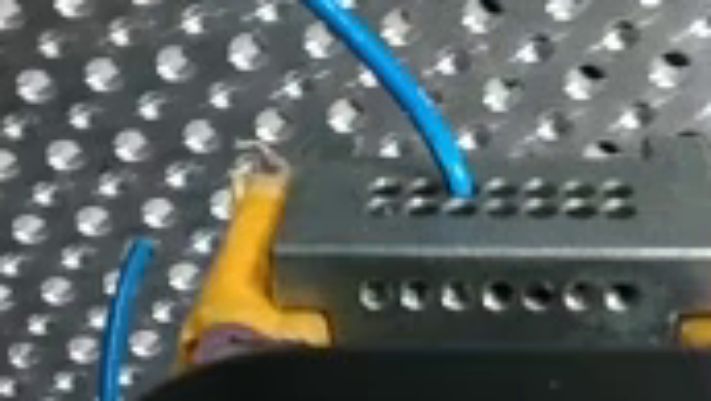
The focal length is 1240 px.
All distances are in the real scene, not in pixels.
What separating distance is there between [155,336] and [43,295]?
3.2 centimetres

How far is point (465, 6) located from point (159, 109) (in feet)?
0.289

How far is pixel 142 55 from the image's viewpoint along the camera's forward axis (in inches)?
12.42

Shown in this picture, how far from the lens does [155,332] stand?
0.362 m

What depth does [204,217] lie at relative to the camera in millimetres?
334

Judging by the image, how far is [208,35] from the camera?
0.307 metres

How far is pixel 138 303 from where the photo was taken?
0.355m

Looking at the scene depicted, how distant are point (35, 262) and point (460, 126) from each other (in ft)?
0.435

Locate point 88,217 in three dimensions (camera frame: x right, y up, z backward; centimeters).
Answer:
(-7.1, -0.4, -34.6)

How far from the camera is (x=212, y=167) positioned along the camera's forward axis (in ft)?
1.070

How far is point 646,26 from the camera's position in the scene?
27.2 centimetres

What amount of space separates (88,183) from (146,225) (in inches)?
0.72

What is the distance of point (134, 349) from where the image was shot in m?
0.366

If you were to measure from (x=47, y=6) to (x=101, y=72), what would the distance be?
21mm

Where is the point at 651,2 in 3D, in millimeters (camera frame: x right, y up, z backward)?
(65, 44, -269)

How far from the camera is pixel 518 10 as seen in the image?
0.280 m

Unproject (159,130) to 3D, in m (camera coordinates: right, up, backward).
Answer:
(-0.049, 0.018, -0.325)
